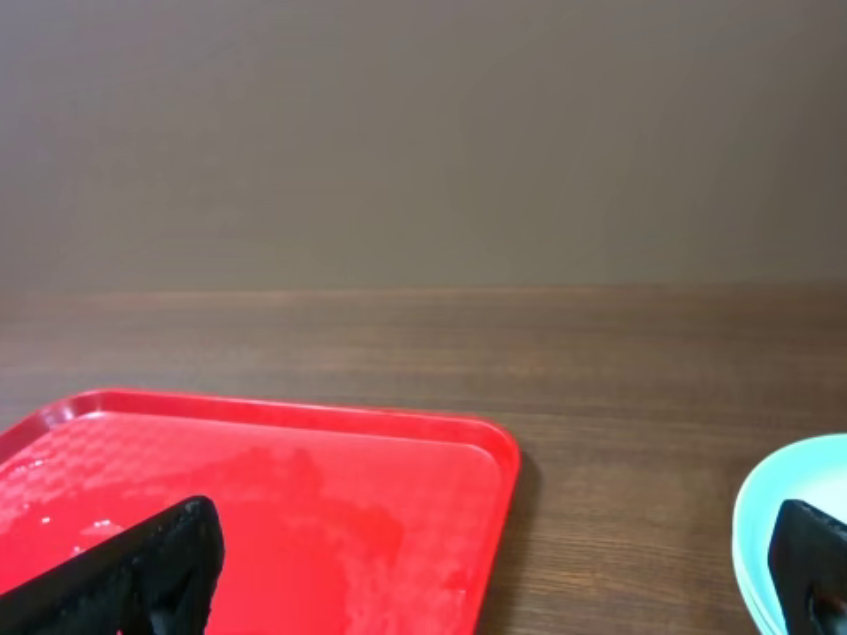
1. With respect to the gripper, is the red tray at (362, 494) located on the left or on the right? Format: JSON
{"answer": "left"}
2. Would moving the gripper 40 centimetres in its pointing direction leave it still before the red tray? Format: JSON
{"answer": false}
